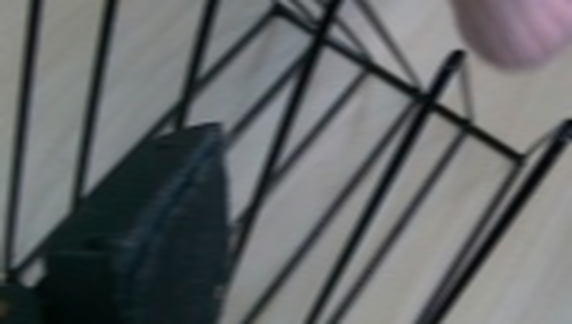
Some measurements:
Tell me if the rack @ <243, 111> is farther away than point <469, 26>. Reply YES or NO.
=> YES
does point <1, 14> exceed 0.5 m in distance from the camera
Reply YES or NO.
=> NO
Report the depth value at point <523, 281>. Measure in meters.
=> 0.316 m
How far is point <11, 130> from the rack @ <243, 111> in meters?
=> 0.112 m
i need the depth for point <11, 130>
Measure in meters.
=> 0.357 m
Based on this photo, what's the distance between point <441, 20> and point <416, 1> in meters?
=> 0.019 m
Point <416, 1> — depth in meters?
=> 0.388 m
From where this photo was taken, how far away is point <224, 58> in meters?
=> 0.370 m
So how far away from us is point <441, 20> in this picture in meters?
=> 0.382 m
